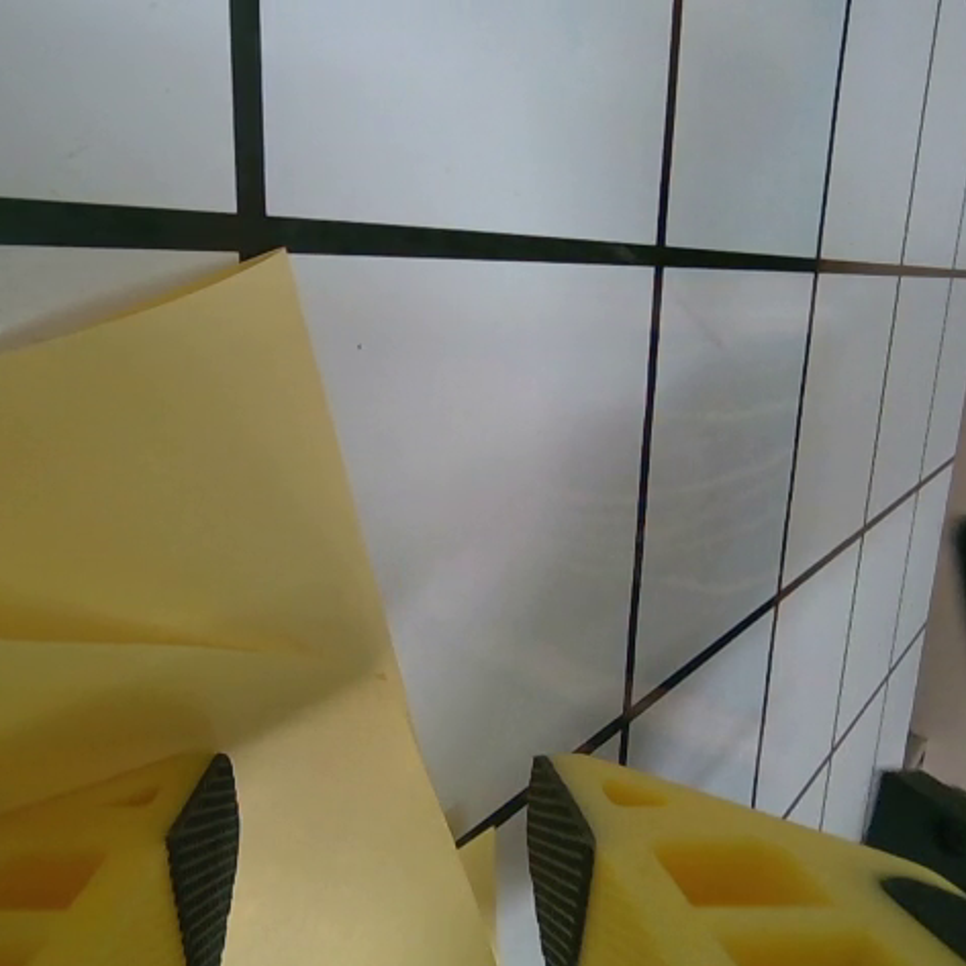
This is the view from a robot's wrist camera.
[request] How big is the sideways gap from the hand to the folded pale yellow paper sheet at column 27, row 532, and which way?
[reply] 3.4 centimeters left
